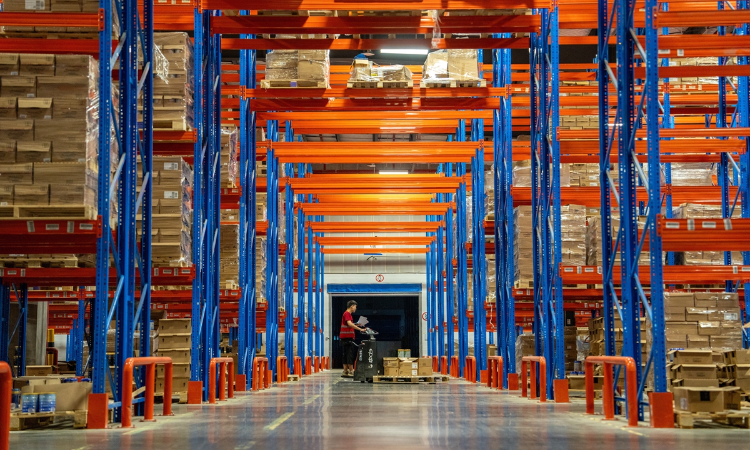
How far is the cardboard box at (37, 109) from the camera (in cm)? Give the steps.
Opposite edges: (17, 108), (52, 109)
Real size ≈ 31.3 cm
Apparent size = √((52 - 17)² + (109 - 108)²) = 35 px
Focal length ≈ 860 px
Depth = focal length · real size / apparent size = 860 · 31.3 / 35 = 769.1 cm
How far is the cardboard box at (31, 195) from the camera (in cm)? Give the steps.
Opposite edges: (14, 194), (49, 195)
Real size ≈ 31.2 cm
Apparent size = √((49 - 14)² + (195 - 194)²) = 35 px
Depth = focal length · real size / apparent size = 860 · 31.2 / 35 = 766.6 cm
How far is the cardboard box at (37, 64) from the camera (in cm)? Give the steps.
Opposite edges: (20, 64), (54, 64)
Real size ≈ 31.8 cm
Apparent size = 54 - 20 = 34 px
Depth = focal length · real size / apparent size = 860 · 31.8 / 34 = 804.4 cm
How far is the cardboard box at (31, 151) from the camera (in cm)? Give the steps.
Opposite edges: (16, 151), (51, 151)
Real size ≈ 31.6 cm
Apparent size = 51 - 16 = 35 px
Depth = focal length · real size / apparent size = 860 · 31.6 / 35 = 776.5 cm
